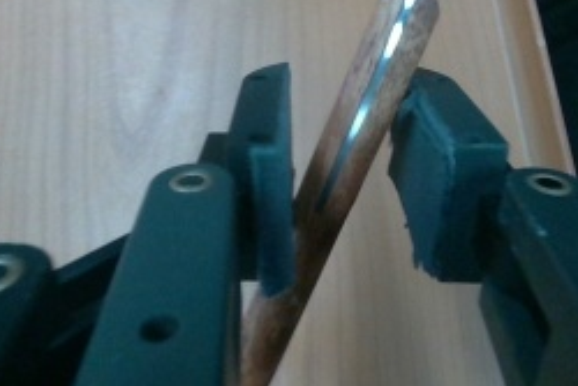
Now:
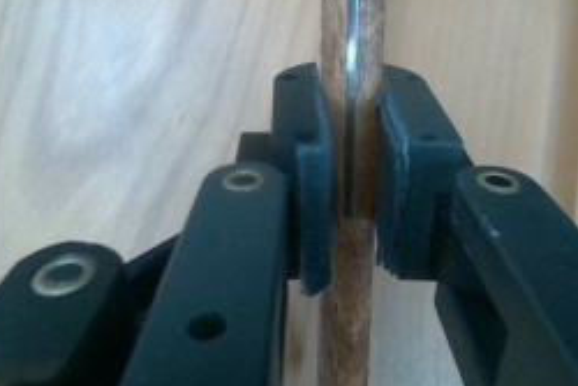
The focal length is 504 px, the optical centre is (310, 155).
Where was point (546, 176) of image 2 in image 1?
hidden
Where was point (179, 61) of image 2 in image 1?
hidden
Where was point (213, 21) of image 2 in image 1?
hidden
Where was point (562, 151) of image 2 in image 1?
hidden
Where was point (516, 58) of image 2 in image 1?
hidden
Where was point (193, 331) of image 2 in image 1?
on the gripper
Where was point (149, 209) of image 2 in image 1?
hidden
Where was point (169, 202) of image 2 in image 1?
hidden
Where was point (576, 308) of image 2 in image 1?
on the gripper
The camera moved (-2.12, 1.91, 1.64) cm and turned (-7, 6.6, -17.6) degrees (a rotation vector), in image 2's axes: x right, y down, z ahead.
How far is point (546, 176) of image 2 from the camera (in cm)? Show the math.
Match in image 1: hidden, so can't triangulate
Depth by eye ≈ 15.3 cm
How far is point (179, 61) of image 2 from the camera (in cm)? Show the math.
Match in image 1: hidden, so can't triangulate
Depth by eye ≈ 14.4 cm
